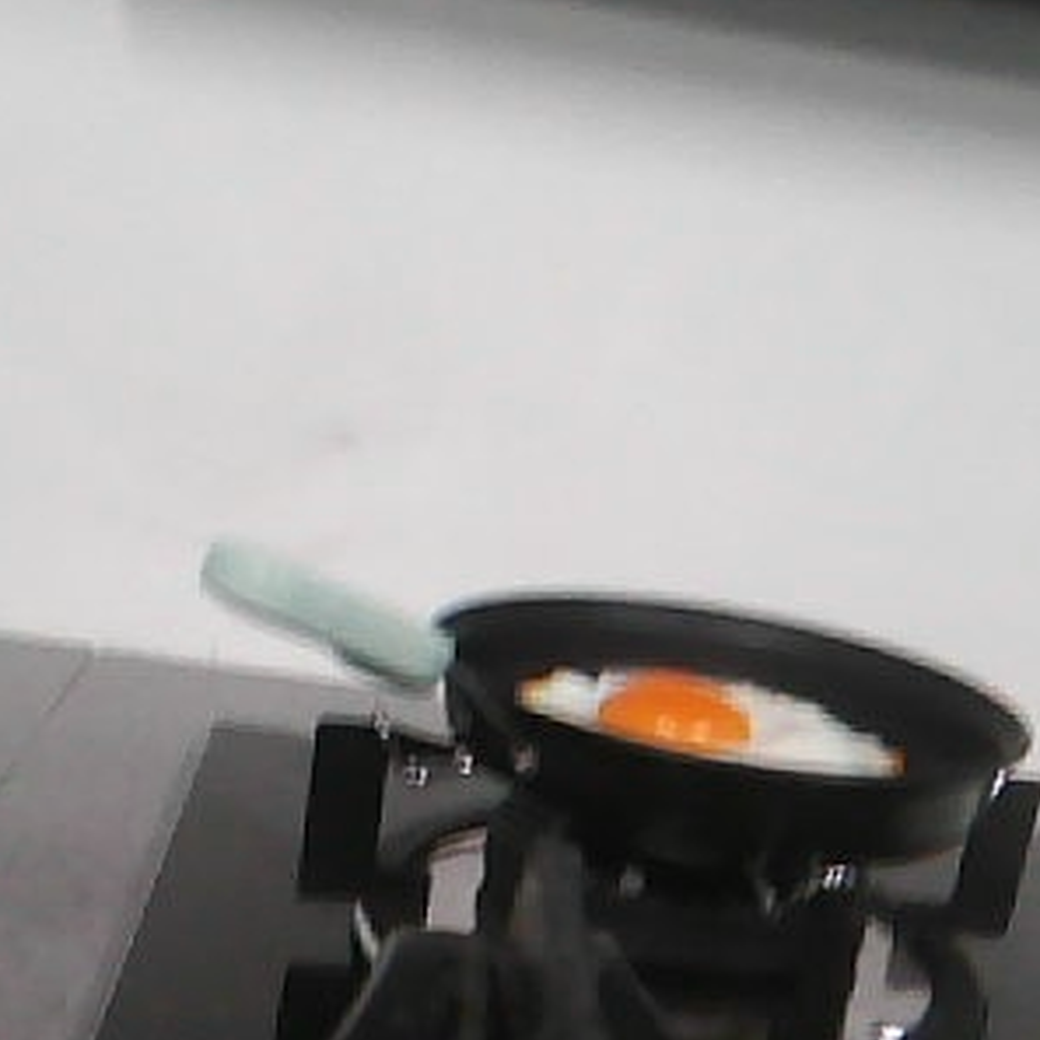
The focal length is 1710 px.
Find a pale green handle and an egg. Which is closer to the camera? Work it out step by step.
Pale green handle: at (393, 649), depth ≈ 38.7 cm
Egg: at (691, 712), depth ≈ 46.6 cm
Compare the depths: 38.7 < 46.6
Closer: pale green handle
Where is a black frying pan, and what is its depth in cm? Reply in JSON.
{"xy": [667, 807], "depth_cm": 40.0}
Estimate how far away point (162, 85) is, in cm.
67.7
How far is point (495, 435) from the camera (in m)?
0.73
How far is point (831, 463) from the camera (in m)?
0.74
